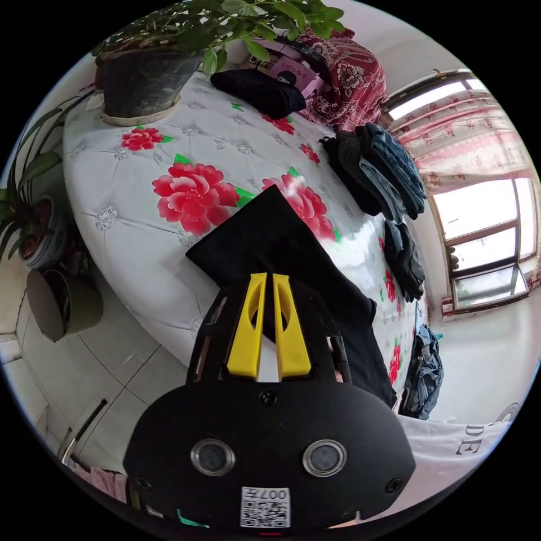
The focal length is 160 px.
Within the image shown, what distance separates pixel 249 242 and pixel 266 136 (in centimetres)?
37.2

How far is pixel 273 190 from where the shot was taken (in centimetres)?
25.0

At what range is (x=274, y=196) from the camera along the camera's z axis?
0.826ft

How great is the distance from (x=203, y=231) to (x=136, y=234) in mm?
100

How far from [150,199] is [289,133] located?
517 millimetres

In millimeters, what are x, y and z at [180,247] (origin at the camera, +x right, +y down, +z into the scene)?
(-131, -37, 199)

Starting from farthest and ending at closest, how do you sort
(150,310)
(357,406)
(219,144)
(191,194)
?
(219,144), (191,194), (150,310), (357,406)

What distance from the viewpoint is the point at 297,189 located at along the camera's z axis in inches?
14.65

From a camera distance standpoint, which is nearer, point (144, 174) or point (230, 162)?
point (144, 174)

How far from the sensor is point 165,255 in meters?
0.186

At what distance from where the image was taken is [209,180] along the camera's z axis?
0.809 ft

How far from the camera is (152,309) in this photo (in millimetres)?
168

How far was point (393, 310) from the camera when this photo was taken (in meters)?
0.649

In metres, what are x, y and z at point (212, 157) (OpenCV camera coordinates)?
(-0.123, -0.235, 0.257)

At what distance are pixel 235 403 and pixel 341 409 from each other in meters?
0.038

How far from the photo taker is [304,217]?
0.362m

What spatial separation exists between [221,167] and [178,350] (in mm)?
327

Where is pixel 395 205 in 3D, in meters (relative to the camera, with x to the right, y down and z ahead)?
(0.500, -0.281, 0.502)

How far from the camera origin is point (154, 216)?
0.182 metres

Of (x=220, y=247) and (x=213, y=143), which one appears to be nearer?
(x=220, y=247)

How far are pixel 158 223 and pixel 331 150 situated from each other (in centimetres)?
68.9

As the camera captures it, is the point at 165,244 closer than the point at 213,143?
Yes

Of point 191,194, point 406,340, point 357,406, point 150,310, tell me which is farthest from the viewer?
point 406,340
